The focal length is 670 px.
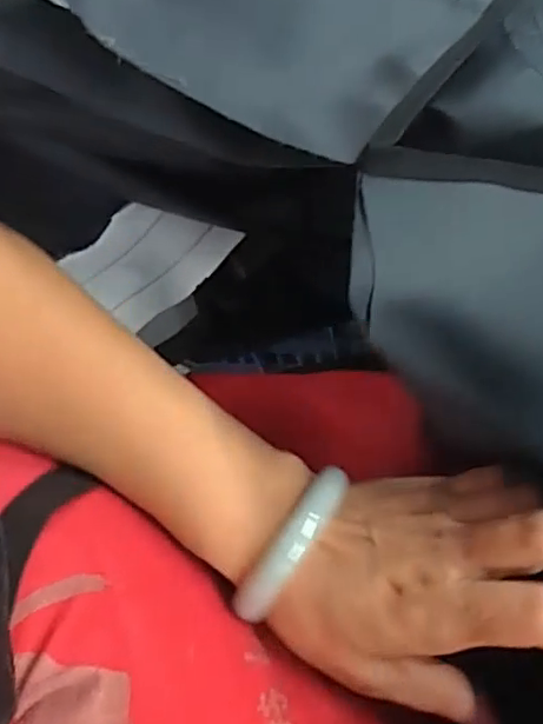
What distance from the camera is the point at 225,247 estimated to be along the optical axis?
0.442 metres

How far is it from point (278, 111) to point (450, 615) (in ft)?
0.707

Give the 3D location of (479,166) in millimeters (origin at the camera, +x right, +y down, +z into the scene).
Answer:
(85, -80, 255)

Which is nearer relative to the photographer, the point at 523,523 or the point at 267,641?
the point at 523,523

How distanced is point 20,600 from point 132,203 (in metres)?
0.271

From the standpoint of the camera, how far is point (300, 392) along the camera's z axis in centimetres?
42.6

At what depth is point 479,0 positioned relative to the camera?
0.340 metres

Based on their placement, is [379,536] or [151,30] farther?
[151,30]

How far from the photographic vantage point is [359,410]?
16.47 inches

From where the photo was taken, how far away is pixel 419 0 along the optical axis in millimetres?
338

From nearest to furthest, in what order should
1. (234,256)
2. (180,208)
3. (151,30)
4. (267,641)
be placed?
(267,641) → (151,30) → (180,208) → (234,256)

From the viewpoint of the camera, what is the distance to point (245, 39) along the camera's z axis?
32.3cm

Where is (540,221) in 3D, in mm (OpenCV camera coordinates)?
(112, -58, 259)

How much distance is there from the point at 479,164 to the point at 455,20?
131mm

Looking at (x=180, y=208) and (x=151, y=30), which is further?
(x=180, y=208)

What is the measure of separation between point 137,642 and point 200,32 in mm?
270

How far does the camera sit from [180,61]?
12.13 inches

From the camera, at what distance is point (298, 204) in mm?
382

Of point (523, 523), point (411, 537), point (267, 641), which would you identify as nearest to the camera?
point (523, 523)

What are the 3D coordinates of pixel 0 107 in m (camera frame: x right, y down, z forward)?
(-0.142, -0.138, 0.370)

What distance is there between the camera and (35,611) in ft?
0.813

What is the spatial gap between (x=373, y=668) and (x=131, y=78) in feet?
0.887

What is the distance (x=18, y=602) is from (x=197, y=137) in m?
0.197
